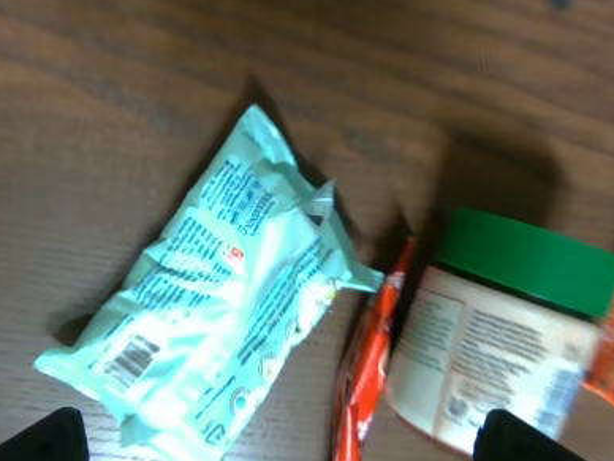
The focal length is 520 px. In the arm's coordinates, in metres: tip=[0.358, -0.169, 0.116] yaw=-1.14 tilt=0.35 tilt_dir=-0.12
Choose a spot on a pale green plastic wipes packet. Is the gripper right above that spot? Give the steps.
Pale green plastic wipes packet: pixel (190, 336)
Spot straight below the gripper: (224, 301)
Gap right in the picture: about -0.013 m
Gap up in the picture: about -0.013 m
Picture right, in the arm's axes = (cos(yaw), sin(yaw)) = (cos(-1.14), sin(-1.14)) = (0.418, -0.909)
Picture up, in the arm's axes = (-sin(yaw), cos(yaw)) = (0.909, 0.418)
Move = gap right * picture right + gap up * picture up = -0.013 * (0.418, -0.909) + (-0.013) * (0.909, 0.418) = (-0.017, 0.006) m
Goal = tip + move = (0.358, -0.169) + (-0.017, 0.006) = (0.341, -0.163) m
Distance to move = sqrt((-0.017)^2 + 0.006^2) = 0.018 m
Lined up (within 0.02 m)? 0.018 < 0.02, so yes
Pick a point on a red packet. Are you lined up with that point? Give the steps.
Red packet: pixel (363, 368)
Spot straight below the gripper: (224, 301)
Gap right in the picture: about 0.056 m
Gap up in the picture: about -0.030 m
Picture right, in the arm's axes = (cos(yaw), sin(yaw)) = (cos(-1.14), sin(-1.14)) = (0.418, -0.909)
Picture up, in the arm's axes = (-sin(yaw), cos(yaw)) = (0.909, 0.418)
Move = gap right * picture right + gap up * picture up = 0.056 * (0.418, -0.909) + (-0.030) * (0.909, 0.418) = (-0.004, -0.063) m
Goal = tip + move = (0.358, -0.169) + (-0.004, -0.063) = (0.354, -0.232) m
Distance to move = sqrt((-0.004)^2 + (-0.063)^2) = 0.063 m
Lined up (within 0.02 m)? 0.063 >= 0.02, so no
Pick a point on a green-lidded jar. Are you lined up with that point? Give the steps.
Green-lidded jar: pixel (518, 284)
Spot straight below the gripper: (224, 301)
Gap right in the picture: about 0.093 m
Gap up in the picture: about 0.013 m
Picture right, in the arm's axes = (cos(yaw), sin(yaw)) = (cos(-1.14), sin(-1.14)) = (0.418, -0.909)
Picture up, in the arm's axes = (-sin(yaw), cos(yaw)) = (0.909, 0.418)
Move = gap right * picture right + gap up * picture up = 0.093 * (0.418, -0.909) + 0.013 * (0.909, 0.418) = (0.051, -0.079) m
Goal = tip + move = (0.358, -0.169) + (0.051, -0.079) = (0.409, -0.248) m
Distance to move = sqrt(0.051^2 + (-0.079)^2) = 0.094 m
Lined up (within 0.02 m)? 0.094 >= 0.02, so no
